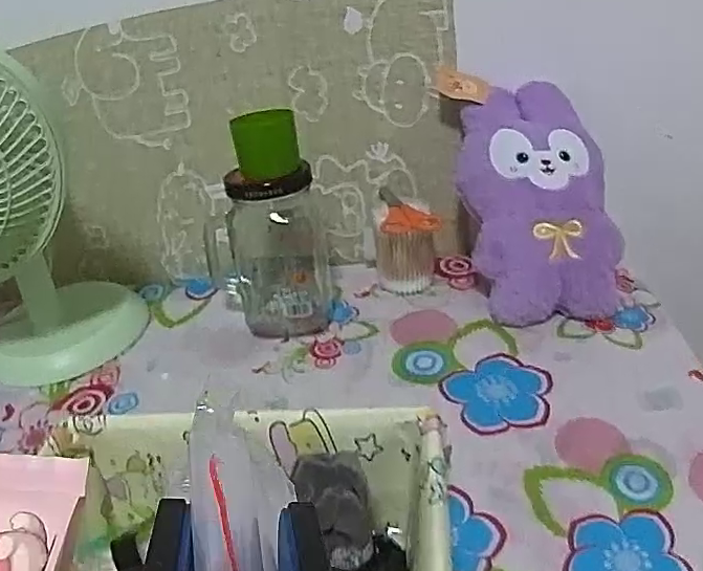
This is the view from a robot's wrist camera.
Q: How far back from the lens is the spot at pixel (434, 31), in metres?
A: around 0.578 meters
Q: How far back from the lens is the spot at pixel (13, 46), in metres?
A: around 0.564 meters
Q: How far back from the lens is the spot at pixel (373, 327), in metres?
A: around 0.559 meters
Q: How far back from the lens is the spot at pixel (52, 300), in metres?
A: around 0.564 meters
Q: How far back from the lens is the spot at pixel (232, 355), in metres?
A: around 0.538 meters
Q: How far back from the lens is the spot at pixel (593, 304), in metres?
A: around 0.527 meters
Q: Tell me the distance from the camera to the spot at pixel (305, 335). Use metres.
A: around 0.554 meters
Q: how far the spot at pixel (305, 335) from the spot at pixel (13, 46)
Use metres.
A: around 0.418 meters
